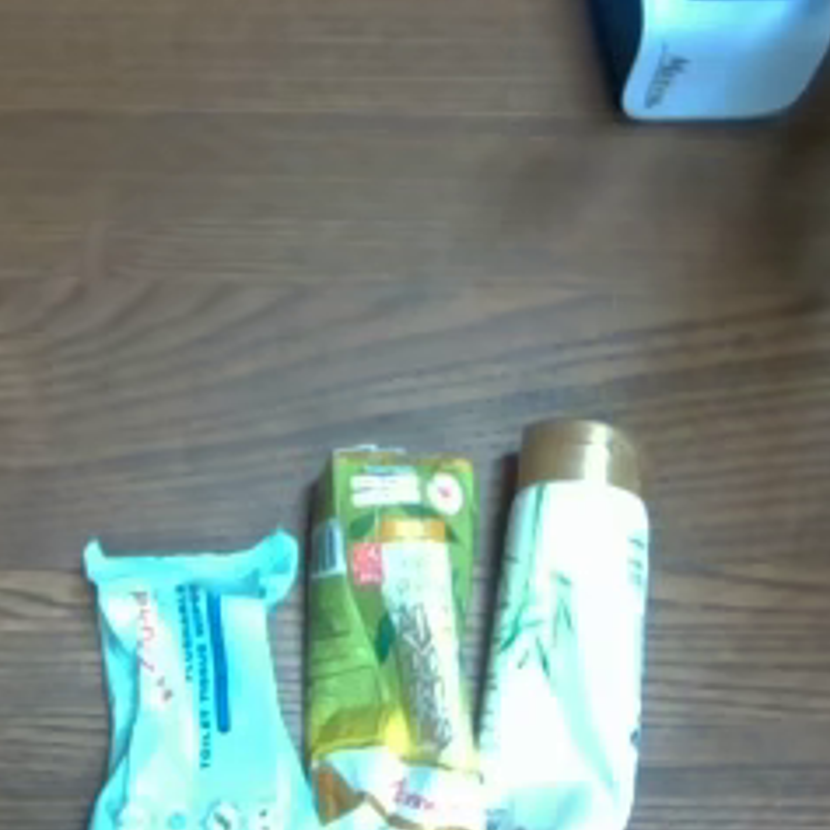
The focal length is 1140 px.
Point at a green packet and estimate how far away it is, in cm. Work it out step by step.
Position in the image: (397, 506)
Endpoints: (311, 659), (461, 656)
Size in the image = √((461 − 311)² + (659 − 656)²) = 150 px
Physical size ≈ 5.2 cm
Distance = focal length × physical size / size in the image = 1140 × 5.2 / 150 = 39.5 cm
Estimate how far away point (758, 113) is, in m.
0.53
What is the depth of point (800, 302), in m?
0.50
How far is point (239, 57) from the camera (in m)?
0.54
